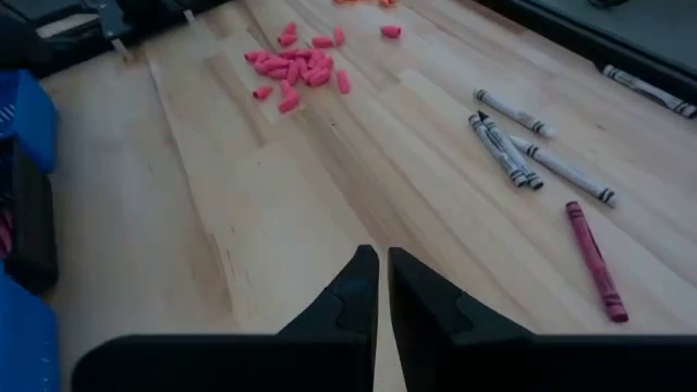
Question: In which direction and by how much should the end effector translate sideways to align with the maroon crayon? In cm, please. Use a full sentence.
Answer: The horizontal offset in the image from the tool tip to the maroon crayon is 14.1 centimetres right.

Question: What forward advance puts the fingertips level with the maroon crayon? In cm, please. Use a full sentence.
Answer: To be level with the maroon crayon, the gripper must still advance 9.9 centimetres.

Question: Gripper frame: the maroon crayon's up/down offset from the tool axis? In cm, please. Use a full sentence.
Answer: Relative to where the jaws point in the wrist view, the maroon crayon is 6.0 centimetres down.

